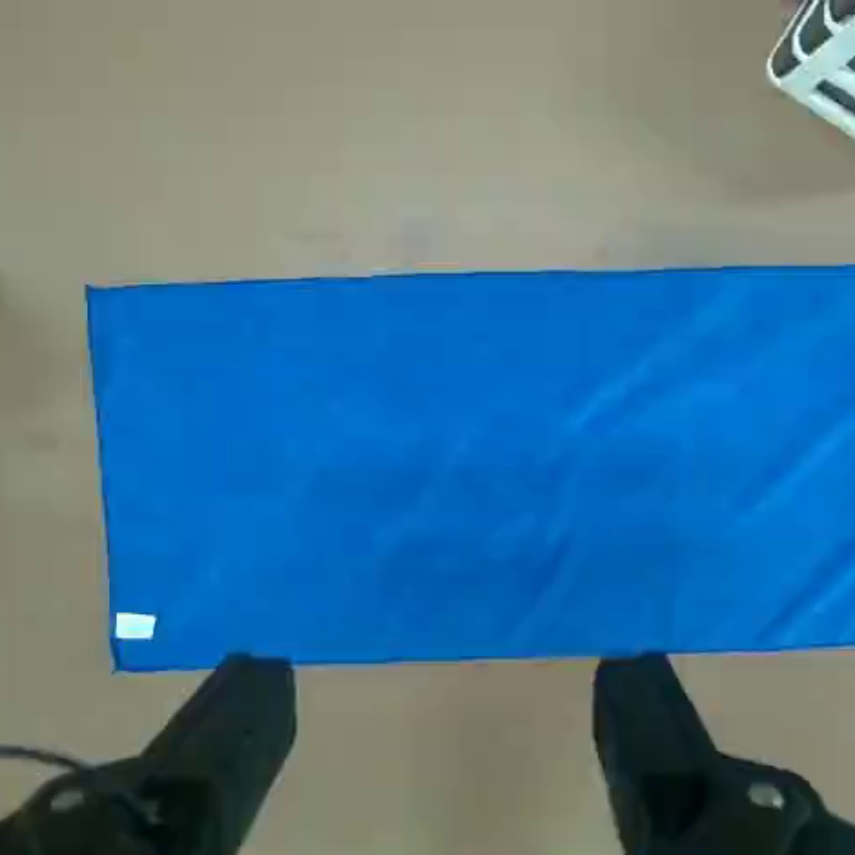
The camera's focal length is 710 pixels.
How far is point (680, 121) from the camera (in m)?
0.573
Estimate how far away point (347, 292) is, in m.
0.589
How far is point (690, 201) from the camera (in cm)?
58.4
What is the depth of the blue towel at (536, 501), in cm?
63.2
